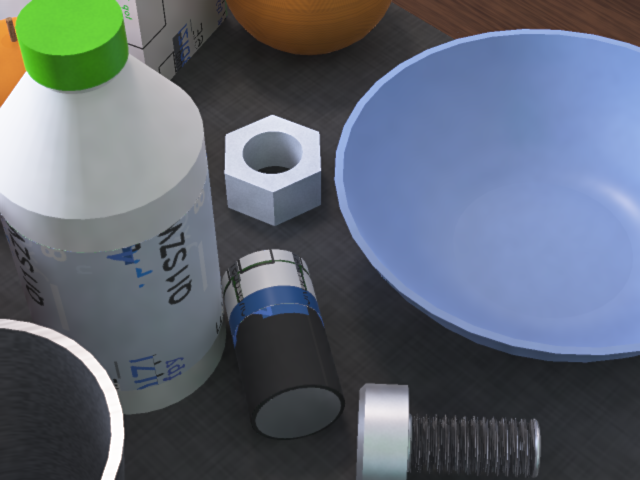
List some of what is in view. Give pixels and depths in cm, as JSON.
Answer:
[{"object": "battery", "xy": [281, 346], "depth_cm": 40.3}, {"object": "bowl", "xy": [506, 190], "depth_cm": 49.0}]

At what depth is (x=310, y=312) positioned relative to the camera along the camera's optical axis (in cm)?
41.9

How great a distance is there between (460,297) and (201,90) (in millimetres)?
163

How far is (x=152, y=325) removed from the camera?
390 millimetres

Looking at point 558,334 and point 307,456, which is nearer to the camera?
point 307,456

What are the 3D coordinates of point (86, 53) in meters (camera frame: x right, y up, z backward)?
(-0.064, 0.051, -0.325)

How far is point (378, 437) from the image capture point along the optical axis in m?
0.376

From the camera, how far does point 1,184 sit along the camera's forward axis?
0.353 m

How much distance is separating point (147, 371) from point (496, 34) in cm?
20.2

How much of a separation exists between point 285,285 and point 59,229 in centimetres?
9.8

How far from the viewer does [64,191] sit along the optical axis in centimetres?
34.4

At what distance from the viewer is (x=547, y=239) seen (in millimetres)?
472

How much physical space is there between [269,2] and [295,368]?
0.595ft

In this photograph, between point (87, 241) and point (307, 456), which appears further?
point (307, 456)

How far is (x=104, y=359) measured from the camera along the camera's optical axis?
0.399 metres

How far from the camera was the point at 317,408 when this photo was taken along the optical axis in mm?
405

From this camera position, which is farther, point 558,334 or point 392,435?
point 558,334

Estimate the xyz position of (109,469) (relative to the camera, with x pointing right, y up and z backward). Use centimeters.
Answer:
(-5.2, -5.7, -29.6)
